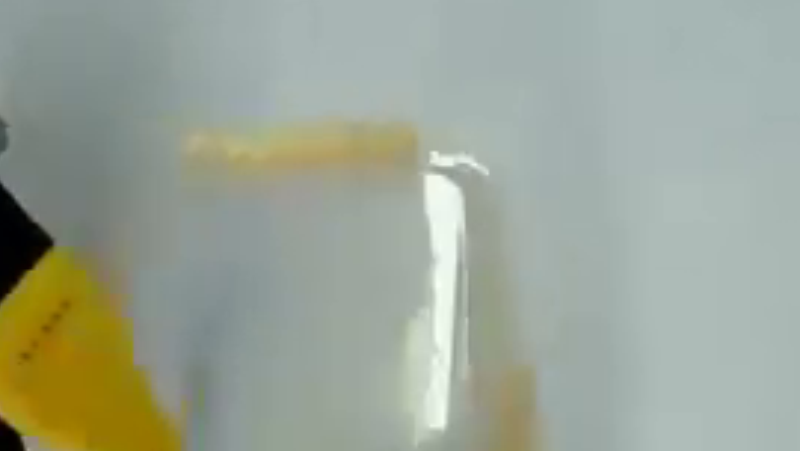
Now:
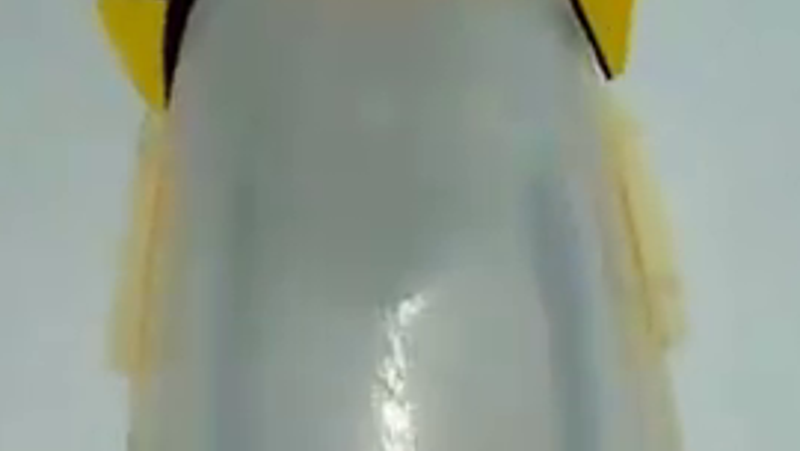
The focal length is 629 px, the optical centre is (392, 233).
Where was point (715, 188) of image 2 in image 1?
[689, 320]
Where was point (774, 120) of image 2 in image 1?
[776, 230]
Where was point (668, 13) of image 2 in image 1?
[673, 94]
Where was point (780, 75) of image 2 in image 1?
[794, 171]
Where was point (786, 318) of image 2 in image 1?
out of view
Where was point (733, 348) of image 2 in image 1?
out of view
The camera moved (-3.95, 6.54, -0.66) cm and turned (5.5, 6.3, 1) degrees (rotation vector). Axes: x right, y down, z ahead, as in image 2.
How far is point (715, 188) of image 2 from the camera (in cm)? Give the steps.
Match in image 1: (689, 320)
Lens distortion: too large to triangulate
Depth ≈ 21.5 cm
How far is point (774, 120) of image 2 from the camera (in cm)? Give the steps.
Match in image 1: (776, 230)
Lens distortion: too large to triangulate
Depth ≈ 22.9 cm
